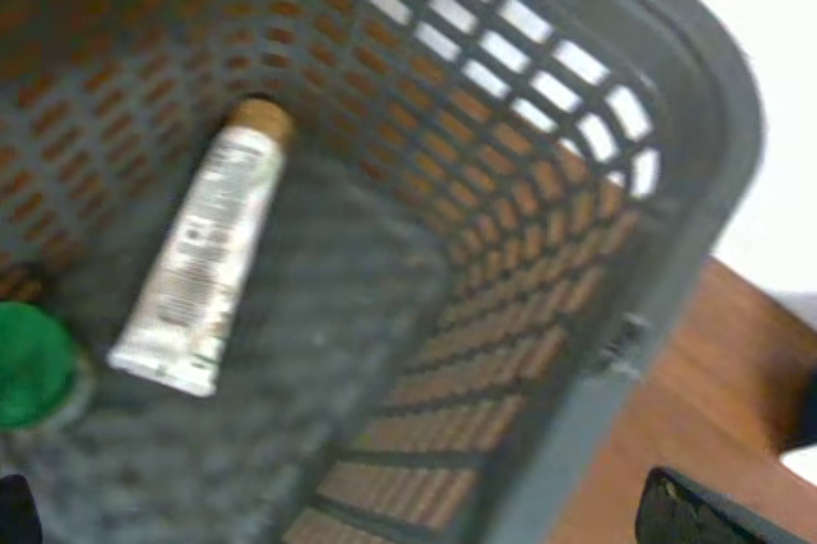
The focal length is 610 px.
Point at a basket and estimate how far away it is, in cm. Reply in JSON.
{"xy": [641, 197], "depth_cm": 27.7}
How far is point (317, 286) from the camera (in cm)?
45.9
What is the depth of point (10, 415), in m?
0.318
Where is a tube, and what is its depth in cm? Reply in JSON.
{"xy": [201, 252], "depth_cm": 41.8}
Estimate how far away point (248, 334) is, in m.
0.439
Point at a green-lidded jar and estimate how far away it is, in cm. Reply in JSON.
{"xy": [4, 361], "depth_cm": 32.5}
